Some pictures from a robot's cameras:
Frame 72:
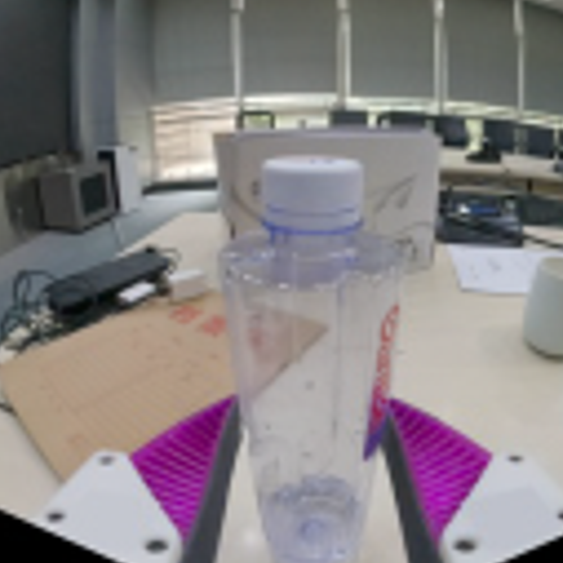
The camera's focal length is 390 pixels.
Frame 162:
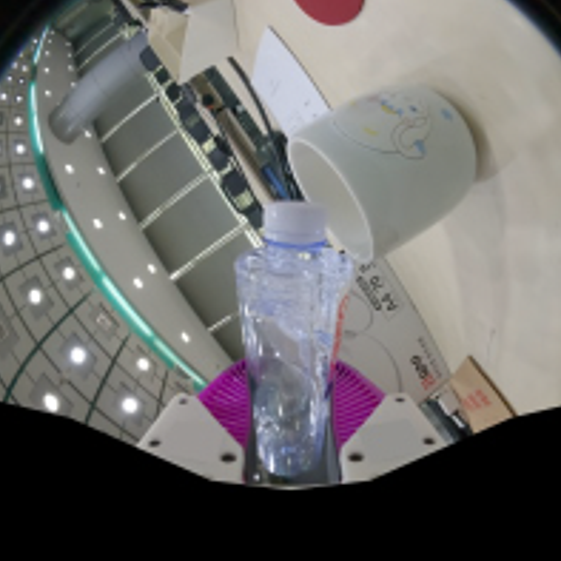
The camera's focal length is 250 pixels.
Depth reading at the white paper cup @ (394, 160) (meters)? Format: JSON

{"value_m": 0.09}

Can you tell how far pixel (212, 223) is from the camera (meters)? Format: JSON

{"value_m": 4.88}

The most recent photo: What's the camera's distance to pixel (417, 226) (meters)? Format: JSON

{"value_m": 0.10}

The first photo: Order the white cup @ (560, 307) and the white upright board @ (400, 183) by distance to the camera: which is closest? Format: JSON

{"value": "white cup"}

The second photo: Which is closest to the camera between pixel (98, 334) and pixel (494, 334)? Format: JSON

{"value": "pixel (494, 334)"}

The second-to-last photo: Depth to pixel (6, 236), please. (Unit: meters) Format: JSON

{"value_m": 3.14}

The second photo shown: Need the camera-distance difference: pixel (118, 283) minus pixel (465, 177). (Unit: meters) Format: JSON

{"value_m": 2.99}

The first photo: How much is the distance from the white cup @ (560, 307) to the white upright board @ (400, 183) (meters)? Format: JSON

{"value_m": 0.29}

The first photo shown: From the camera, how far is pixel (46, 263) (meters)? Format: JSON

{"value_m": 2.94}

